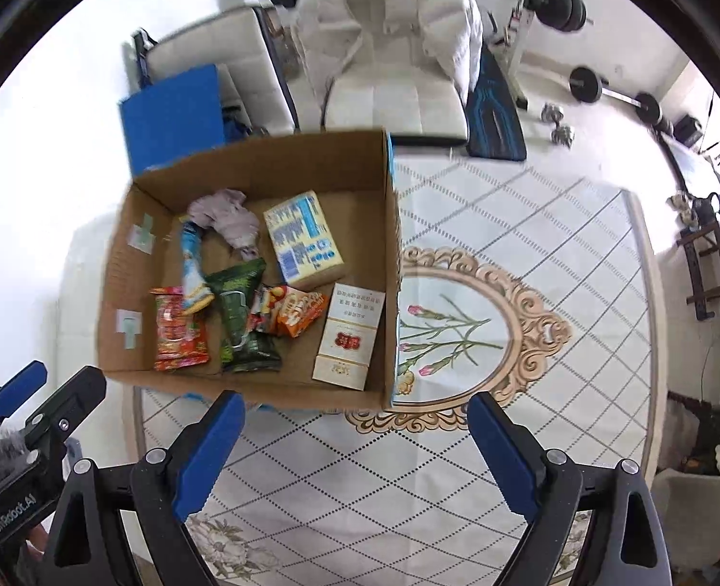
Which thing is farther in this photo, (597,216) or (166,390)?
(597,216)

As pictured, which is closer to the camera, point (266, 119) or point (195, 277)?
point (195, 277)

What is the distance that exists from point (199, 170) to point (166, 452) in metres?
0.323

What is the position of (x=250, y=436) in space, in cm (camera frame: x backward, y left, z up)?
(-30.6, 13.1, -17.1)

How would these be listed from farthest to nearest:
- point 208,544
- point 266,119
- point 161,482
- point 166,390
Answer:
point 266,119 → point 208,544 → point 166,390 → point 161,482

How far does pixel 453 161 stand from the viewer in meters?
0.360

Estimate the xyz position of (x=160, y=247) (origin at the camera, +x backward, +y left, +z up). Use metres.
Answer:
(-0.352, 0.286, 0.070)

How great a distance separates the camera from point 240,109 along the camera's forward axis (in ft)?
2.279

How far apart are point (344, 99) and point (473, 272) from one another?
2.432ft

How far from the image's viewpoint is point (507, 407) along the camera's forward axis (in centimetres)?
28.9

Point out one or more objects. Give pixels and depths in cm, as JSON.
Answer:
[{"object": "blue tube sachet", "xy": [191, 266], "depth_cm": 30.2}, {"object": "open cardboard box", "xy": [261, 164], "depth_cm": 29.5}, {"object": "yellow-blue tissue pack", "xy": [301, 240], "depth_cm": 29.2}, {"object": "red snack packet", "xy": [177, 330], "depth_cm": 30.3}, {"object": "white diamond-patterned cloth", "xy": [524, 254], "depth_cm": 32.6}, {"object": "crumpled lilac cloth", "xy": [230, 217], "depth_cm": 31.7}]

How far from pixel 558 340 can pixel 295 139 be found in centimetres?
37.2

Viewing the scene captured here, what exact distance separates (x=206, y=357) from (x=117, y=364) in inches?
4.92

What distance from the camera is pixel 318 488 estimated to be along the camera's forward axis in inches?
11.28

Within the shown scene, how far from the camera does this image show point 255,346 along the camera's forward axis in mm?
285

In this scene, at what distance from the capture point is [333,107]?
0.758 meters

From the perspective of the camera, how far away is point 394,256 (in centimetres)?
22.5

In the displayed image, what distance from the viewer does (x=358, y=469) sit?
28.9 centimetres
